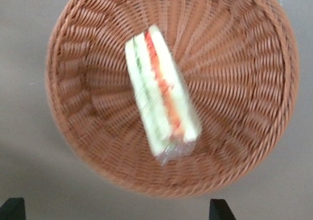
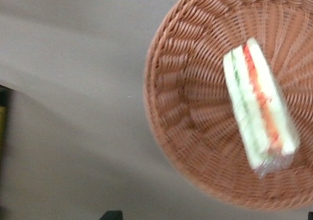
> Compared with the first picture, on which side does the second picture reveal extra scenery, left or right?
Left
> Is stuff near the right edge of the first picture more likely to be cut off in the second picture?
Yes
